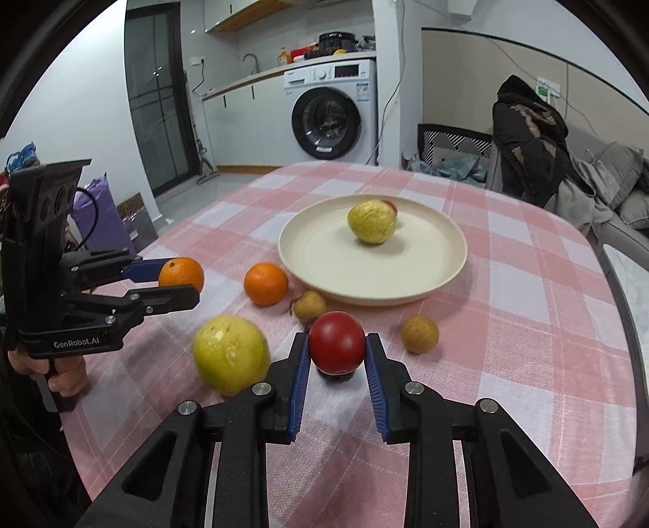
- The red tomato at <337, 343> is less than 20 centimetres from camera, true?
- Yes
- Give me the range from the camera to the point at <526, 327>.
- 17.6 centimetres
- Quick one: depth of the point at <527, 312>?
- 18.7 centimetres
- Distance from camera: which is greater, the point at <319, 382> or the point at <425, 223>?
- The point at <425, 223>
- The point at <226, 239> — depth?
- 31.6 centimetres
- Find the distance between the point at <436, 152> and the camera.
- 154.6 centimetres
